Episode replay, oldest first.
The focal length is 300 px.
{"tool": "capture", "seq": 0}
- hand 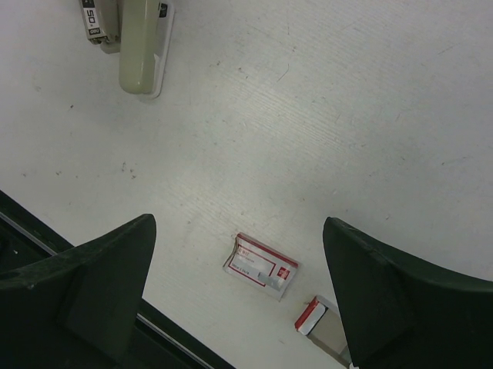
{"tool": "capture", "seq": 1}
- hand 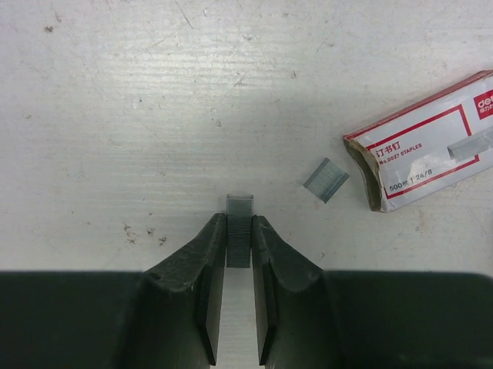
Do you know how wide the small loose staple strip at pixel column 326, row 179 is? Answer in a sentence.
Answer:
It measures about 18mm.
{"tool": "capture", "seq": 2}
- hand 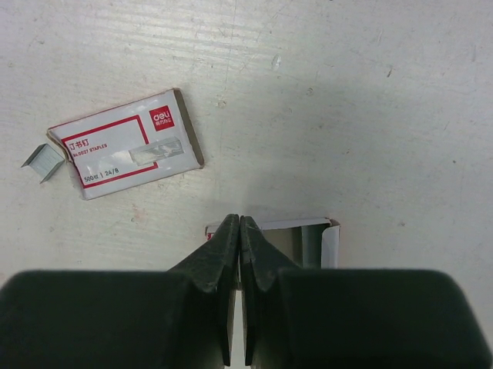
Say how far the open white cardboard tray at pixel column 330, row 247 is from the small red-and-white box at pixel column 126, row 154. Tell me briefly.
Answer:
Approximately 117mm.
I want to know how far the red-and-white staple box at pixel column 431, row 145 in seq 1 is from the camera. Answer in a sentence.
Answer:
I'd estimate 129mm.
